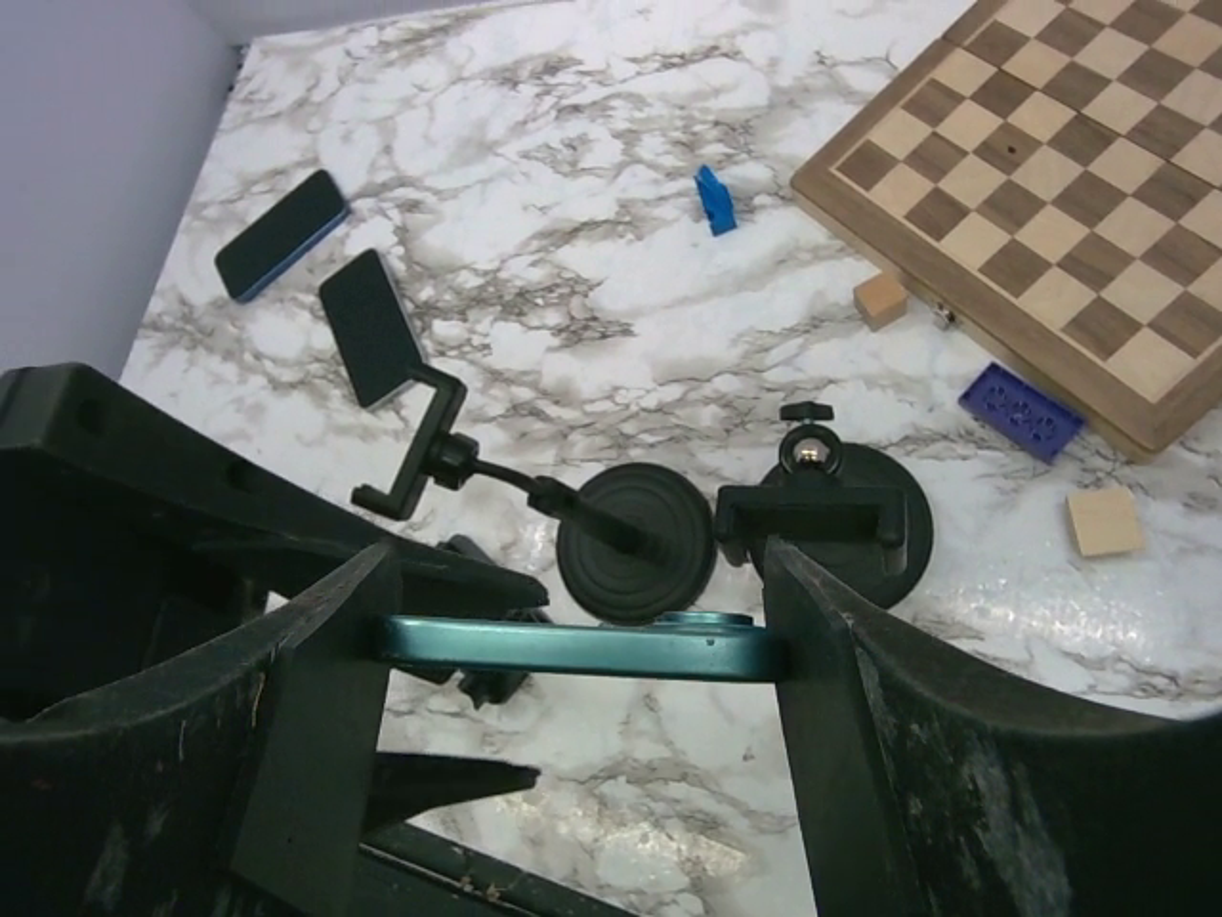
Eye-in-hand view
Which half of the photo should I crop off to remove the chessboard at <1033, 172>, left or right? right
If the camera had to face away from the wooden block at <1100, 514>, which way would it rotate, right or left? left
